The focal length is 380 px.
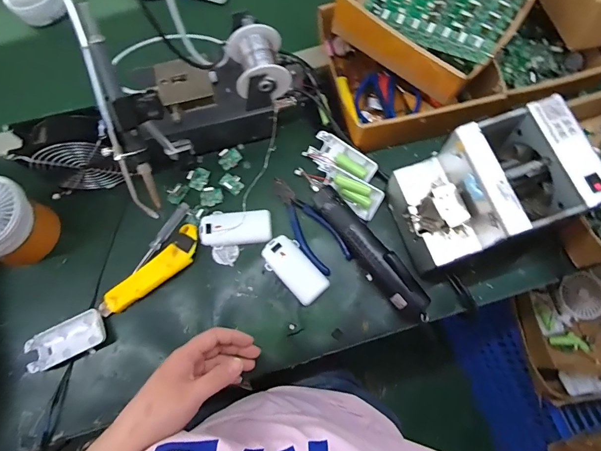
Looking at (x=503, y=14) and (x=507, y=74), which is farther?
(x=507, y=74)

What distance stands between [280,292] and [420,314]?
177mm

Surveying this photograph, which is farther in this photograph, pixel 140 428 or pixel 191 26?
pixel 191 26

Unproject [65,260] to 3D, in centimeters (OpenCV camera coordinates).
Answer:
(-32.0, 4.8, 53.0)

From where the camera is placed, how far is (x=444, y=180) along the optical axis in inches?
17.41

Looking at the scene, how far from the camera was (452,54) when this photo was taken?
462mm

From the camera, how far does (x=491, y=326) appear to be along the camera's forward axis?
97.1 cm

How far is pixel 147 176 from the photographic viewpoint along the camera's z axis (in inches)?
16.15

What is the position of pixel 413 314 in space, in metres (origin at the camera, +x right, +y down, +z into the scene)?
(0.139, 0.109, 0.469)

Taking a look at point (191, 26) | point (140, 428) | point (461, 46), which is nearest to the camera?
point (140, 428)

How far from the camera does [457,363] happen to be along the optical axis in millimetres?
1057

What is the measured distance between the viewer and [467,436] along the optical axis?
101.6 cm

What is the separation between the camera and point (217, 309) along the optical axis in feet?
1.64

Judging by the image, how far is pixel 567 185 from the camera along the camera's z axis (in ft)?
1.27

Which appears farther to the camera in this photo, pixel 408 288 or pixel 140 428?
pixel 408 288

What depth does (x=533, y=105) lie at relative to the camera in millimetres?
395

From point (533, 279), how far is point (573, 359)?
375 millimetres

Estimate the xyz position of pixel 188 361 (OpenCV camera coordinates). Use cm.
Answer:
(-11.3, 13.8, 39.4)

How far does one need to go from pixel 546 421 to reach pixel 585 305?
264mm

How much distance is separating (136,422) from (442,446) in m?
0.98

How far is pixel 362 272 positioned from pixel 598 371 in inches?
22.40

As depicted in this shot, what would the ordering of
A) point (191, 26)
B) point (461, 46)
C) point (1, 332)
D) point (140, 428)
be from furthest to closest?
point (191, 26), point (1, 332), point (461, 46), point (140, 428)

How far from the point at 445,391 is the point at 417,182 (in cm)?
84.5
